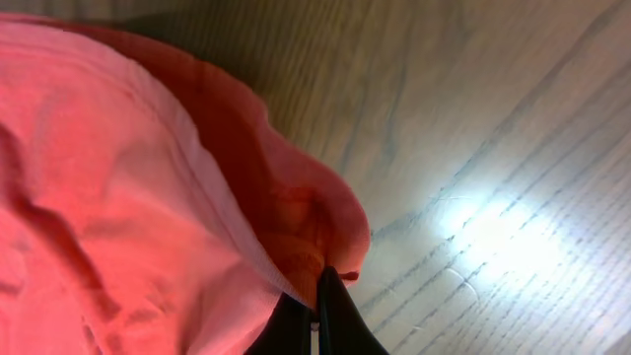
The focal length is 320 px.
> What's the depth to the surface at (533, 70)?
16.2 cm
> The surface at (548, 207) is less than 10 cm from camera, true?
no
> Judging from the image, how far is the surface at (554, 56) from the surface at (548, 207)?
8.3 cm
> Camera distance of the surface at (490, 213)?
18.8 cm
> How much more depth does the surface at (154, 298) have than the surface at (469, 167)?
4.7 cm
